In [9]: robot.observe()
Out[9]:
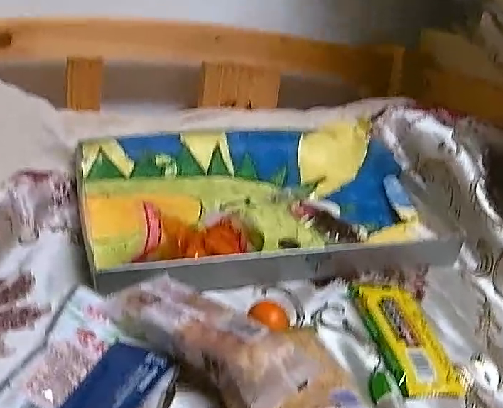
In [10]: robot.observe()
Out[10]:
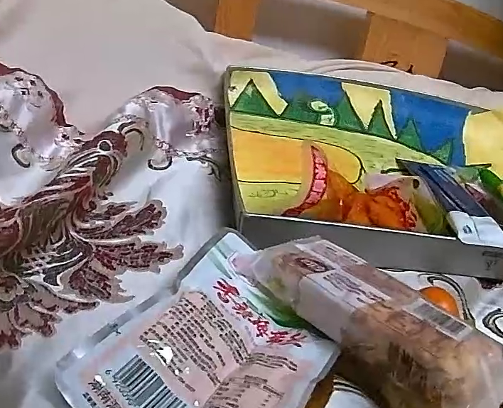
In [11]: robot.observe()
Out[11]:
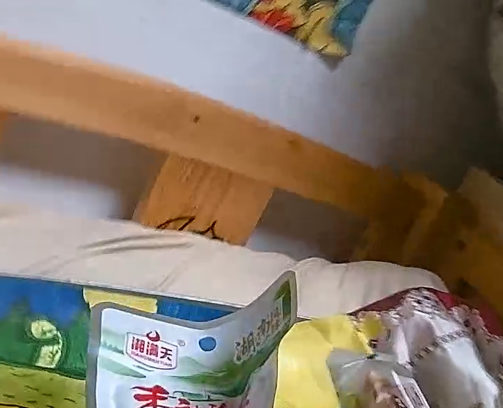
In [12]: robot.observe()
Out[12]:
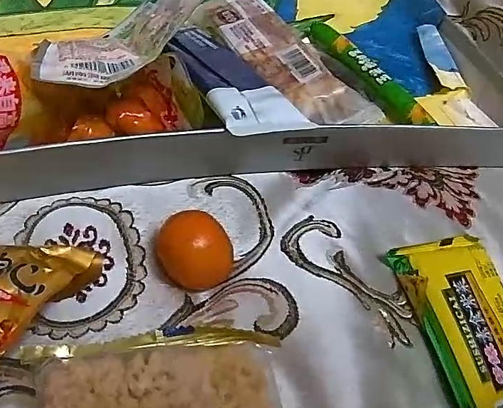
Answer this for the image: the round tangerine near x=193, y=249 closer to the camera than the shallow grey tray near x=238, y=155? Yes.
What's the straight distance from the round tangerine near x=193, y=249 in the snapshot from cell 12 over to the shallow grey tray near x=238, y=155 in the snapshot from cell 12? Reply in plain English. Taking depth into account, the round tangerine near x=193, y=249 in the snapshot from cell 12 and the shallow grey tray near x=238, y=155 in the snapshot from cell 12 are 7.1 cm apart.
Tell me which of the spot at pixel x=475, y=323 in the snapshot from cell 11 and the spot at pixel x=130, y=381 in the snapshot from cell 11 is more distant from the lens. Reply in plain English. Comparing the spot at pixel x=475, y=323 in the snapshot from cell 11 with the spot at pixel x=130, y=381 in the snapshot from cell 11, the object at greater depth is the spot at pixel x=475, y=323 in the snapshot from cell 11.
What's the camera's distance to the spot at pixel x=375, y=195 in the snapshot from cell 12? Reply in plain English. The z-distance from the camera to the spot at pixel x=375, y=195 in the snapshot from cell 12 is 26.1 cm.
